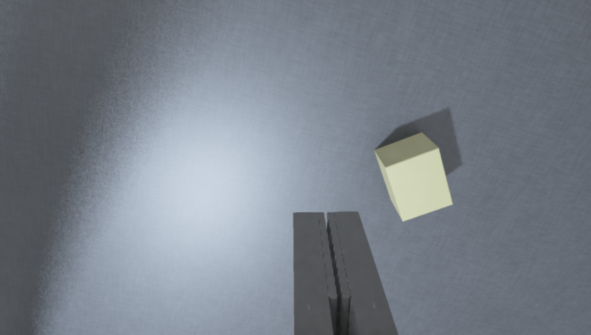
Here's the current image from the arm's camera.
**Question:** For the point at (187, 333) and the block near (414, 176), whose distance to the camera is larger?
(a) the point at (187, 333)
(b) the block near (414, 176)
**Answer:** (a)

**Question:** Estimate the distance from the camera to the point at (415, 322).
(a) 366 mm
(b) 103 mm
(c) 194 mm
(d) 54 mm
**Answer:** (a)

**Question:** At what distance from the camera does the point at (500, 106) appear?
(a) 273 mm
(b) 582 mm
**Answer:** (a)

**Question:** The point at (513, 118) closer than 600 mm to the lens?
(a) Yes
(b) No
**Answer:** (a)

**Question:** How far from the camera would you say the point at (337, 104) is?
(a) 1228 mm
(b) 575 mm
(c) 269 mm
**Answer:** (c)

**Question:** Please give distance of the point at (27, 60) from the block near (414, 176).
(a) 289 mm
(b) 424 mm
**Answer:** (a)

